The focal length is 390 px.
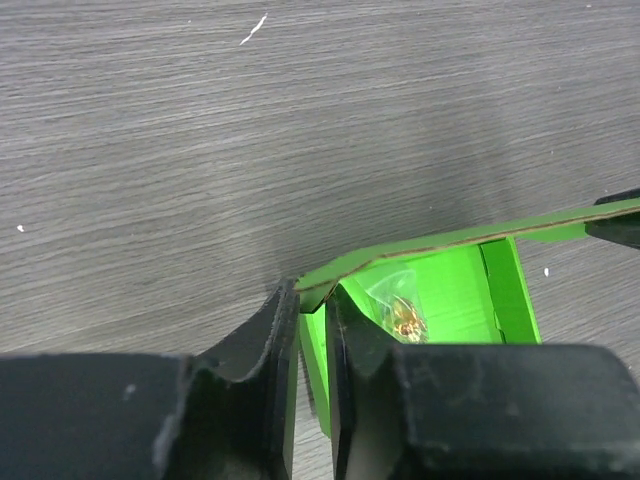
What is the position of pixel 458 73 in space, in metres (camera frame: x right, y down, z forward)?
(0.090, -0.111, 0.256)

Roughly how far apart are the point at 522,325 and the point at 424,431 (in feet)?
0.731

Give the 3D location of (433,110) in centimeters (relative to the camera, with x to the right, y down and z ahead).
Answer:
(7.1, -8.4, 24.8)

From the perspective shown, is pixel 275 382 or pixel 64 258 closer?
pixel 275 382

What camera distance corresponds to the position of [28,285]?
18.1 centimetres

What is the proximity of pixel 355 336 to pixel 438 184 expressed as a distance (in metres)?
0.178

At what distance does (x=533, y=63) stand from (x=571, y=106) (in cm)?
4.2

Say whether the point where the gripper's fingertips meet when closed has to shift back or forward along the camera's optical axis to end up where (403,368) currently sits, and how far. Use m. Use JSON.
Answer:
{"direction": "back", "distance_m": 0.114}

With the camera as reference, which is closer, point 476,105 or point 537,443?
point 537,443

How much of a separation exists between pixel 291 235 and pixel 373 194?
0.055 m

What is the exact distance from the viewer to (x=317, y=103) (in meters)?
0.228

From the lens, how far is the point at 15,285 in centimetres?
18.0

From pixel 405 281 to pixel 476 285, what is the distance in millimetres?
52

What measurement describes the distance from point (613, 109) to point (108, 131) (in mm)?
342

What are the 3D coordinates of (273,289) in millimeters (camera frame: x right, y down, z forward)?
(-26, 25, 212)

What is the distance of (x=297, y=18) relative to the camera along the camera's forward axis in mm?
228

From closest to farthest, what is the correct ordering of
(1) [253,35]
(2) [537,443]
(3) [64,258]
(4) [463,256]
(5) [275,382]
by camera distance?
(2) [537,443] < (5) [275,382] < (3) [64,258] < (1) [253,35] < (4) [463,256]

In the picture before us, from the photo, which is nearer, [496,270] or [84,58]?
[84,58]

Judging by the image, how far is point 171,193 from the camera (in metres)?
0.202

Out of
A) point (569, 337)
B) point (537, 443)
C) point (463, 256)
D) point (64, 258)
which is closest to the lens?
point (537, 443)

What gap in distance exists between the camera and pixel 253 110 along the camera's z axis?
8.54 inches

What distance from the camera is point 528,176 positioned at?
264mm

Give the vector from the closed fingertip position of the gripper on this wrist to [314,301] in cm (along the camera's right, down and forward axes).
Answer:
(0.1, 0.3, -1.1)

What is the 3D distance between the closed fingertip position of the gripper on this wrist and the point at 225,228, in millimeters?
79

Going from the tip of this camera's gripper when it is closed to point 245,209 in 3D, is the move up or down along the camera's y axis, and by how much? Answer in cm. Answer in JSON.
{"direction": "up", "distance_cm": 3.6}

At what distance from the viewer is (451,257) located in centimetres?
24.0

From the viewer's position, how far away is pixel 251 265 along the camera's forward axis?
0.210 m
